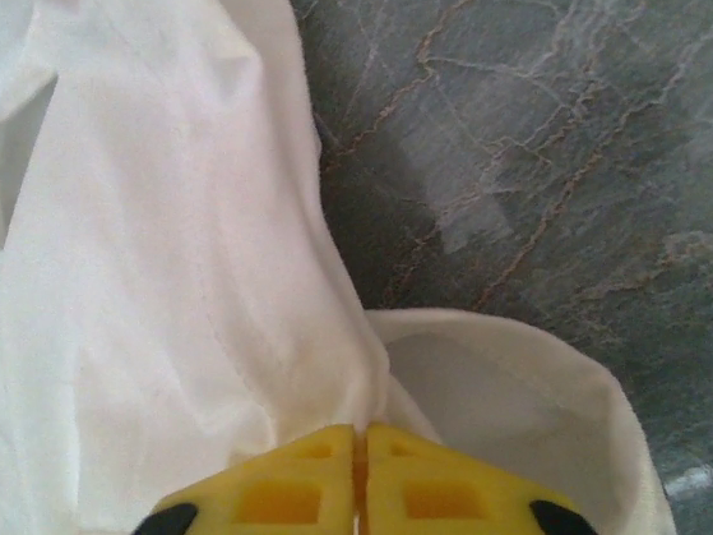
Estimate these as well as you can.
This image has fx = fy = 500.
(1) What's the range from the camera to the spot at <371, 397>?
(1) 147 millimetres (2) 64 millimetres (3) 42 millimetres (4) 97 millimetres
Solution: (4) 97 millimetres
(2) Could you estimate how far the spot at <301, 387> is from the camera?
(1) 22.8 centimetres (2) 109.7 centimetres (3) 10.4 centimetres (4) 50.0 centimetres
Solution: (3) 10.4 centimetres
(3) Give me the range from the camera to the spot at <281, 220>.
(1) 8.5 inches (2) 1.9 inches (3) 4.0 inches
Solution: (3) 4.0 inches
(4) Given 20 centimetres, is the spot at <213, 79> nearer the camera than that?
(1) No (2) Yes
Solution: (2) Yes
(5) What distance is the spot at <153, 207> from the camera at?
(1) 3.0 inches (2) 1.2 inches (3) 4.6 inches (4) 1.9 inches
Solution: (3) 4.6 inches
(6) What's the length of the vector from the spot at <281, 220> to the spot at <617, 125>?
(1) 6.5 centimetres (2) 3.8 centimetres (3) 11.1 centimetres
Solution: (1) 6.5 centimetres
